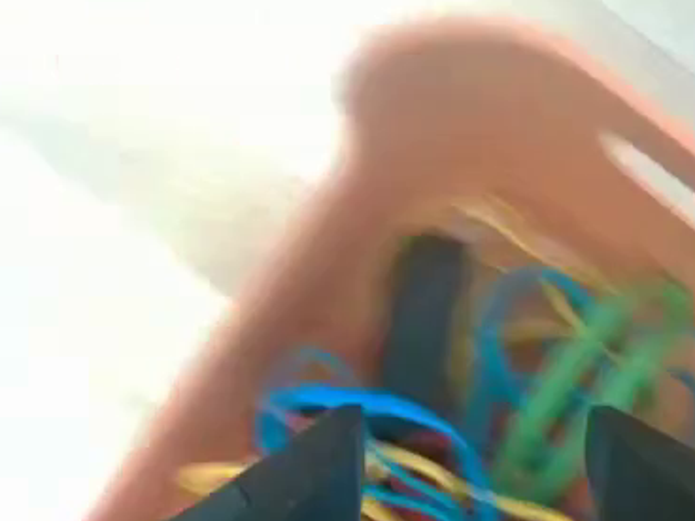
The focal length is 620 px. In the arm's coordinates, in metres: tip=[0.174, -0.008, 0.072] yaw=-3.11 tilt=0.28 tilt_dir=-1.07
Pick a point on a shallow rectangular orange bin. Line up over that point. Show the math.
Shallow rectangular orange bin: at (490, 114)
Spot straight below the gripper: (488, 374)
Offset right in the image ≈ 0.000 m
Offset up in the image ≈ 0.064 m
Image right, in the arm's axes = (cos(yaw), sin(yaw)) = (cos(-3.11), sin(-3.11)) = (-1.000, -0.032)
Image up, in the arm's axes = (-sin(yaw), cos(yaw)) = (0.032, -1.000)
Move = offset right × image right + offset up × image up = 0.000 × (-1.000, -0.032) + 0.064 × (0.032, -1.000) = (0.002, -0.064) m
Goal = tip + move = (0.174, -0.008) + (0.002, -0.064) = (0.176, -0.072) m
Length of the move = √(0.002² + (-0.064)²) = 0.064 m
Lined up to begin with (within 0.02 m)? 0.064 ≥ 0.02, so no
